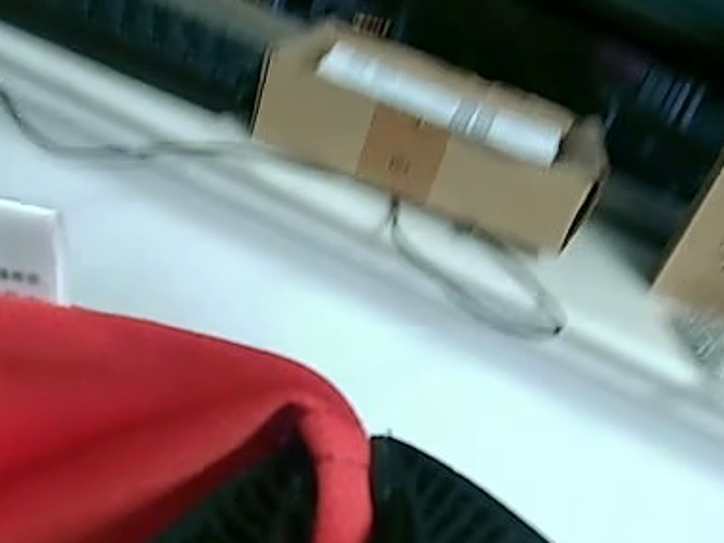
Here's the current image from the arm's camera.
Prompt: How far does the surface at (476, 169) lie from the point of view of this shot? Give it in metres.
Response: Approximately 0.517 metres.

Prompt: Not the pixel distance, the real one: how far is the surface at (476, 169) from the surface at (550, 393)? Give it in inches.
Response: approx 5.5 inches

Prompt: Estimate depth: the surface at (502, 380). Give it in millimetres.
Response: The depth is 496 millimetres.

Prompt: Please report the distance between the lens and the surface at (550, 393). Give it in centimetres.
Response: Around 49.0 centimetres.

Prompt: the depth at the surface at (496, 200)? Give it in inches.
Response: The surface at (496, 200) sits about 20.4 inches away.

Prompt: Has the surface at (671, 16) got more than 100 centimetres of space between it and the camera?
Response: no

